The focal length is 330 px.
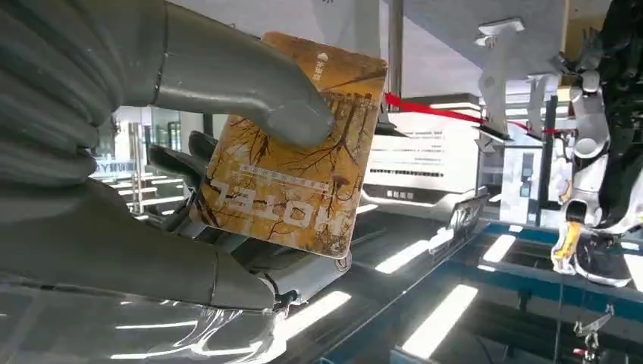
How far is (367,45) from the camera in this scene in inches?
46.71

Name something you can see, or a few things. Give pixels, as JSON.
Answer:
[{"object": "orange-brown card", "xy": [299, 152]}]

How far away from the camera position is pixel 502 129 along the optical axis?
2.89 meters

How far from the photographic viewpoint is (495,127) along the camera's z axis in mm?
2892

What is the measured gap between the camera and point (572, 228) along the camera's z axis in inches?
59.88
